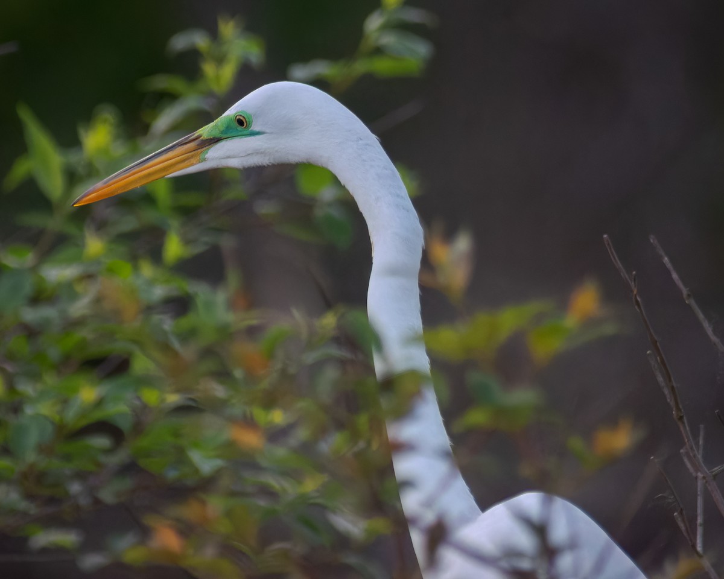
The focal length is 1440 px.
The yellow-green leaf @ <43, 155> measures 1.0 in across.
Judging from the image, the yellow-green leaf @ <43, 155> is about 3.4 in long.
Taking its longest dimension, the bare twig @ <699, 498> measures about 3.0 in.
